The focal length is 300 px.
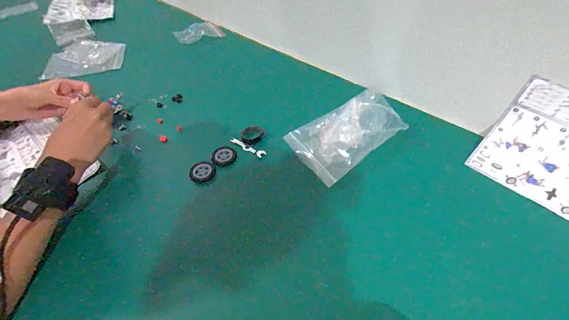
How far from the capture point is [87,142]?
0.413m

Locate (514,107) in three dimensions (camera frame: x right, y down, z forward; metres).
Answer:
(0.321, -0.073, 0.417)

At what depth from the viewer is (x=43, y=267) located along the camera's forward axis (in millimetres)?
348

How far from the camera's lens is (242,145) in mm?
470

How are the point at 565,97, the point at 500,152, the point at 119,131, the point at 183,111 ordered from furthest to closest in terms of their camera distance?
the point at 183,111
the point at 119,131
the point at 500,152
the point at 565,97

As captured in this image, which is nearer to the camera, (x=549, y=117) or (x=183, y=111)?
(x=549, y=117)

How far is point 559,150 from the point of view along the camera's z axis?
1.323 feet

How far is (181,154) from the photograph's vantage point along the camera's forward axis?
1.828 feet

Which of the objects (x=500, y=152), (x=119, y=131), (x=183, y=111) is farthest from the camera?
(x=183, y=111)

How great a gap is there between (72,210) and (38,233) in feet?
0.155

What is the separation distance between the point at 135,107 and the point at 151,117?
0.124 ft

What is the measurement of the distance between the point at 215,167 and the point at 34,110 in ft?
1.171

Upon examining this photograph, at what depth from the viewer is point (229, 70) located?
70.6 cm

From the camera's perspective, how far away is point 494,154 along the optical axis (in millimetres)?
425

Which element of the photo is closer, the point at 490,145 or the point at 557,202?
the point at 557,202

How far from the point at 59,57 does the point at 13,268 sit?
0.513 metres

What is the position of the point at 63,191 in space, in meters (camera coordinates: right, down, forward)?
(-0.269, 0.038, 0.365)

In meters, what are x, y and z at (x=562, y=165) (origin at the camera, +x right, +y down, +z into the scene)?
(0.369, 0.007, 0.398)

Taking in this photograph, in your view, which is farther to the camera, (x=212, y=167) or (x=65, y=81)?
(x=65, y=81)

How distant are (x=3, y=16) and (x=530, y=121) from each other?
1.408 metres

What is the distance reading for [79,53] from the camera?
679 millimetres

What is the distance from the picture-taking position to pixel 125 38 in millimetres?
757

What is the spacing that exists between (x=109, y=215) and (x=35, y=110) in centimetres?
25.7
